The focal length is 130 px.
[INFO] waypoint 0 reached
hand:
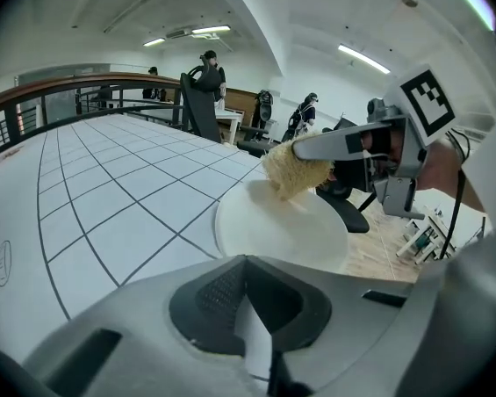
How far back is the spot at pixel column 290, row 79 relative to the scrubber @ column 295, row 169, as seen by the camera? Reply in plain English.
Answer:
The spot at pixel column 290, row 79 is 291 cm farther back.
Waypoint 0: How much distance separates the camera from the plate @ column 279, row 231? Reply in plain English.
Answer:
Approximately 16 cm.
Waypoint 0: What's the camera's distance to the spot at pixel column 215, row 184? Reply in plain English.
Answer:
I'd estimate 20 cm.
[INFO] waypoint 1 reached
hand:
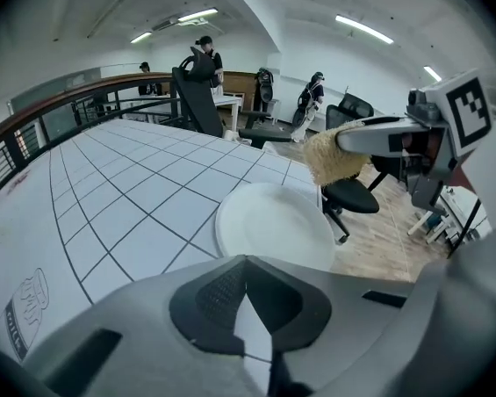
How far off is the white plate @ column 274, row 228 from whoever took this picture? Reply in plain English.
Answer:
The white plate @ column 274, row 228 sits about 17 cm away.
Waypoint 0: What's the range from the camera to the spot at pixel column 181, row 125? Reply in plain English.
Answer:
Around 106 cm.
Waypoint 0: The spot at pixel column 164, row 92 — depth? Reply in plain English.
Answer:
Around 386 cm.
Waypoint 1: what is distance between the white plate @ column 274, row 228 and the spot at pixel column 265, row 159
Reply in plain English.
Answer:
Close to 18 cm.
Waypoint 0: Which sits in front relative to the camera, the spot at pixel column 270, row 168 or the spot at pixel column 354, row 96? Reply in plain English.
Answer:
The nearer one is the spot at pixel column 270, row 168.
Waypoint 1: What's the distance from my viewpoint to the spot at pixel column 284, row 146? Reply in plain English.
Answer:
It's roughly 254 cm from the lens.
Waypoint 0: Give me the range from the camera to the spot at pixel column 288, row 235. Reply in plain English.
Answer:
Somewhere near 16 cm.
